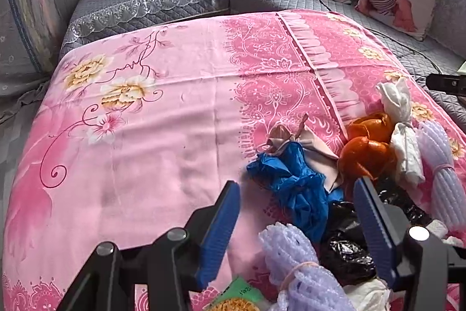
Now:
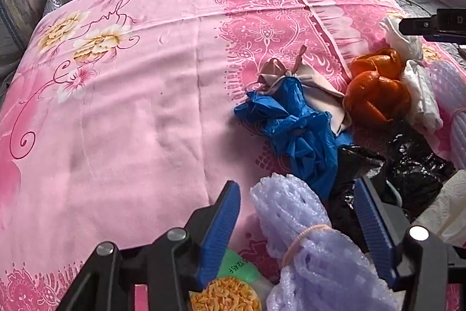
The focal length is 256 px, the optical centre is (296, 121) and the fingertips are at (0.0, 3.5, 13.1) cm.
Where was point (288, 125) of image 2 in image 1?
[290, 184]
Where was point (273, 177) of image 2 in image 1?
[276, 225]
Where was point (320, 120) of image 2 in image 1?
[316, 181]
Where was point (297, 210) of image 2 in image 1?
[293, 250]
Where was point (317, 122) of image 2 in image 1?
[313, 182]
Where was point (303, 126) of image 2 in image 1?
[302, 185]
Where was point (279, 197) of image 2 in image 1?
[280, 240]
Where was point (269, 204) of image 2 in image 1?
[272, 246]
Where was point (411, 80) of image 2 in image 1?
[397, 143]
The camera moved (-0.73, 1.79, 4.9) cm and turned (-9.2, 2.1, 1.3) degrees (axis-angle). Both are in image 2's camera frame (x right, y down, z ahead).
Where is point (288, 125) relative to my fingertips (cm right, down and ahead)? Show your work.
In image 1: (290, 184)
Lens distortion: too large to triangulate
Estimated depth ≈ 19.2 cm
Right of the camera = (x - centre x) * depth / focal length = (288 - 296) * 19.2 / 256 = -0.6 cm
Down from the camera = (y - centre y) * depth / focal length = (125 - 121) * 19.2 / 256 = 0.3 cm
From the fingertips = (right, down, depth) - fingertips = (-0.6, 0.3, 19.2) - (0.0, 3.5, 13.1) = (-0.6, -3.2, 6.1) cm
Between the fingers? no
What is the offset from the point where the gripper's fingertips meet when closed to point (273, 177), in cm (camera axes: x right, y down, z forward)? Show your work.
In image 1: (276, 225)
Lens distortion: small
Without the rotation = (276, 225) rotated by (9.2, -2.1, -1.3) degrees = (270, 180)
Parallax in x = 270 - 273 = -3 px, too small to triangulate
Estimated depth ≈ 14.6 cm
Right of the camera = (x - centre x) * depth / focal length = (273 - 296) * 14.6 / 256 = -1.3 cm
Down from the camera = (y - centre y) * depth / focal length = (177 - 121) * 14.6 / 256 = 3.2 cm
From the fingertips = (right, down, depth) - fingertips = (-1.3, 3.2, 14.6) - (0.0, 3.5, 13.1) = (-1.3, -0.3, 1.5) cm
Between the fingers? no
